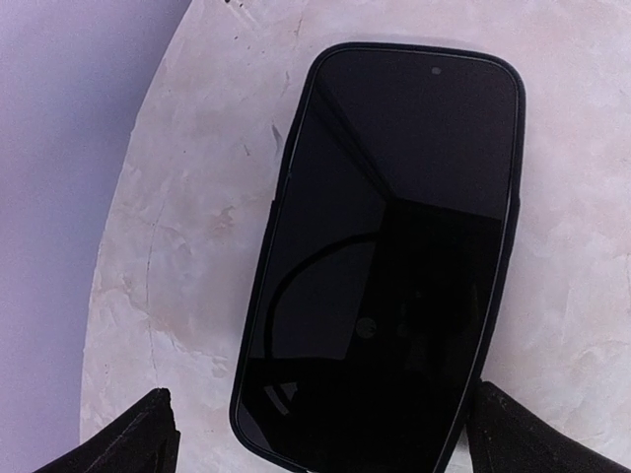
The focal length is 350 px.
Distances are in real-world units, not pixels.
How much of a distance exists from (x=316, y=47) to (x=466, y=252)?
0.100 meters

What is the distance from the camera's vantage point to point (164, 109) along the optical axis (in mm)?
154

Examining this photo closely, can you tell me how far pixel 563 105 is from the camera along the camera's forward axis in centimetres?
9.6

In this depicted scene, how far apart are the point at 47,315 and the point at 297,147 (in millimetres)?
190

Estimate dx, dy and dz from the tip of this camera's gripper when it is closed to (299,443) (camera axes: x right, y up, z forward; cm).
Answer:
(-0.7, -1.9, 0.9)

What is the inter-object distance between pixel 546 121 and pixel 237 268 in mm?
125

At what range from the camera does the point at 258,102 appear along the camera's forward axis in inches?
5.33

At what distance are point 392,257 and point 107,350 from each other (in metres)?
0.148

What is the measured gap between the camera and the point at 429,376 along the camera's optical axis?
9.3 cm

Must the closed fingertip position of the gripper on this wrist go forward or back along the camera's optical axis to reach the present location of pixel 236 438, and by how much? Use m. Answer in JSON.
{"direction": "forward", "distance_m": 0.028}

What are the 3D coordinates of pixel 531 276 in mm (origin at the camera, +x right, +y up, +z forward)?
(68, -12, 95)

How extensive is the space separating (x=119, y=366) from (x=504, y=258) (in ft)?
0.565

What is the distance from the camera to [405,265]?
0.099 m

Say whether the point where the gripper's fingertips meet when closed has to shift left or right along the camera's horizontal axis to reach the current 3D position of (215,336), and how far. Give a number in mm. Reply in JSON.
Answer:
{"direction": "left", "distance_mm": 41}

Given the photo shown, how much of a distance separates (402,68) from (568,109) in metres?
0.062

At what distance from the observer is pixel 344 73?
11.3 centimetres

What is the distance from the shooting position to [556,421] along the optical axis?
0.085 metres

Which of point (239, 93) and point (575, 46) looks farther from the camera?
point (239, 93)

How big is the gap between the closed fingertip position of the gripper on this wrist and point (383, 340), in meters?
0.028

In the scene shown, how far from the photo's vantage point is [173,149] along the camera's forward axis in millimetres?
148

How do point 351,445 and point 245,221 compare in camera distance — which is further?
point 245,221

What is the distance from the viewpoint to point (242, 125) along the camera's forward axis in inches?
5.38

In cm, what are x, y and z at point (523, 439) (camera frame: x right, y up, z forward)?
(4.9, -4.8, 6.3)

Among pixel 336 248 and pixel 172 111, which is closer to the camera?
pixel 336 248

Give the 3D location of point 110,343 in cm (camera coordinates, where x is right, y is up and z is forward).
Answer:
(-10.4, -5.4, 15.0)
